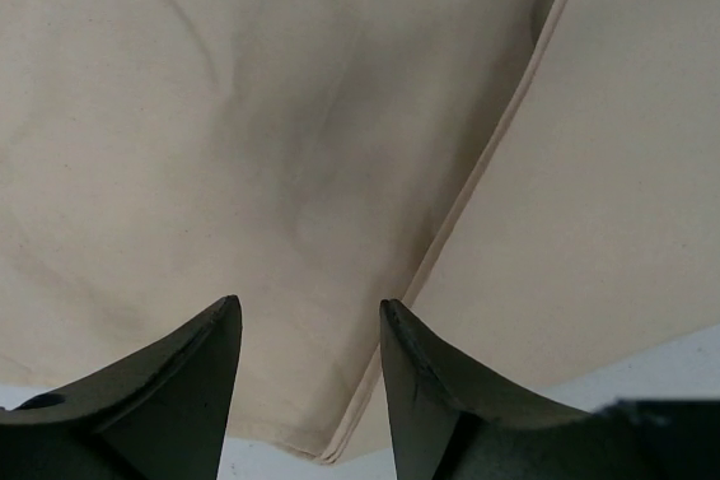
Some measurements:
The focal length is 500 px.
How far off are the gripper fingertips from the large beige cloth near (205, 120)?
107 mm

